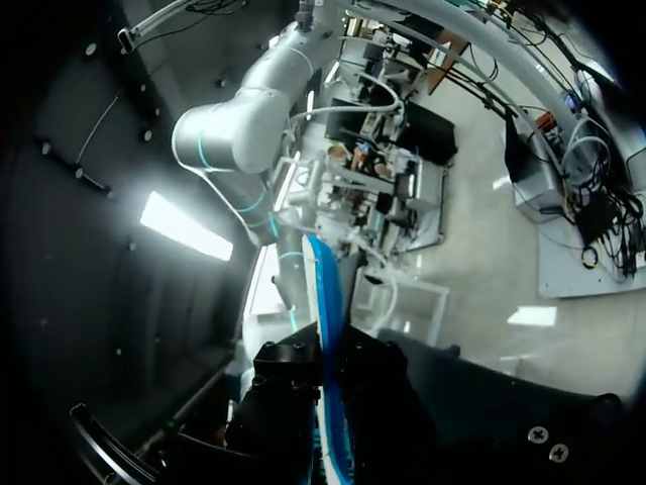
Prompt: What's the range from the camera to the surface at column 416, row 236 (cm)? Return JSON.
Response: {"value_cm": 191}

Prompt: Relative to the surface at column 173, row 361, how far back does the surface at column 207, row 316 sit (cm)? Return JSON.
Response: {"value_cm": 128}

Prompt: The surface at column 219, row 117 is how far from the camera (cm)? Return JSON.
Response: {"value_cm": 23}

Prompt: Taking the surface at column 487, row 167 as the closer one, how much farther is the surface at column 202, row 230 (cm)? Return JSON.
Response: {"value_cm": 114}

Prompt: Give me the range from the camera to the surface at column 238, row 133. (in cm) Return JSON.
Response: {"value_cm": 24}

